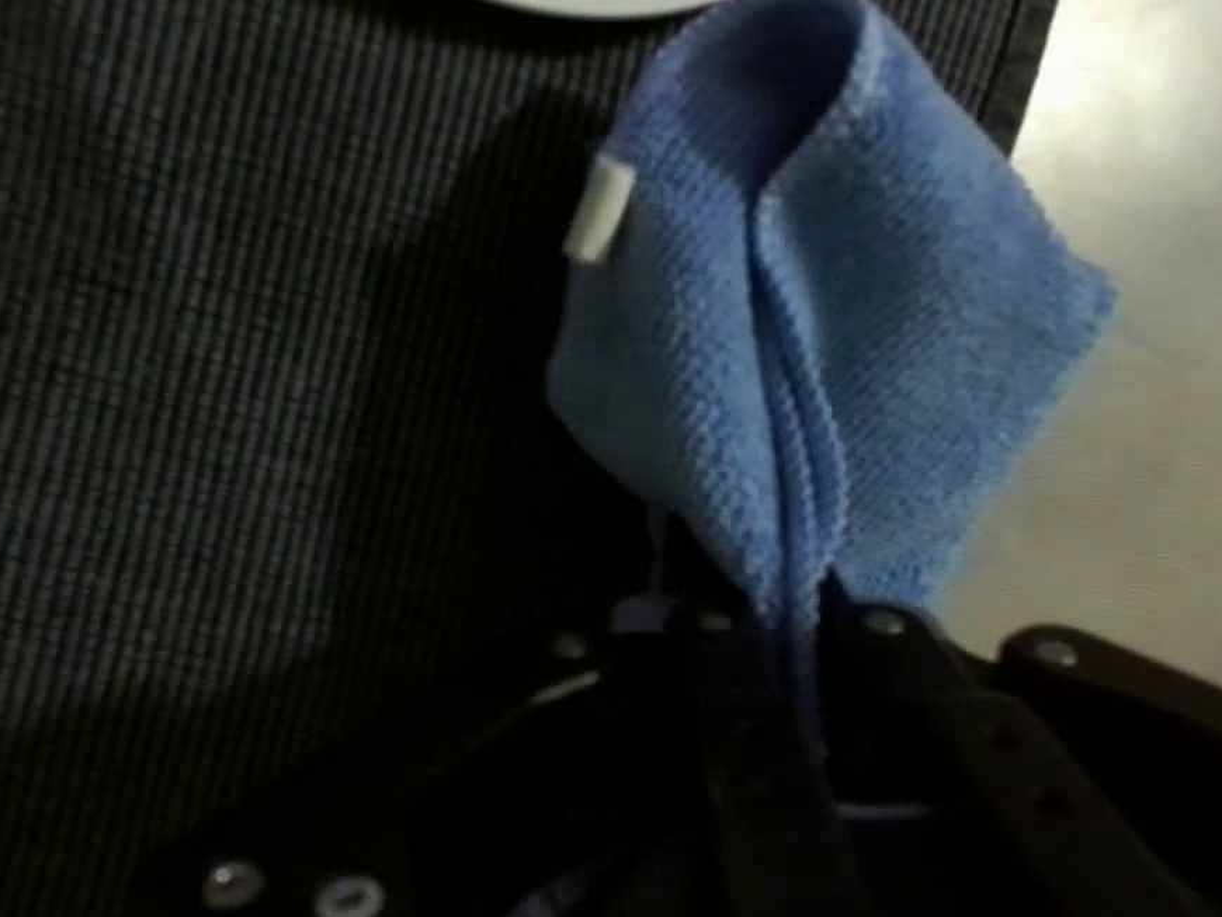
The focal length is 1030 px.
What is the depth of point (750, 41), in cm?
14.3
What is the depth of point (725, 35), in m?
0.14
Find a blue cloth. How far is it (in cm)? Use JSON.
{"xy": [833, 318], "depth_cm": 14.5}
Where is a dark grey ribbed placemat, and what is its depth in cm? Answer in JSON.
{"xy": [128, 476], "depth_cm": 16.0}
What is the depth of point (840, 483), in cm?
14.0
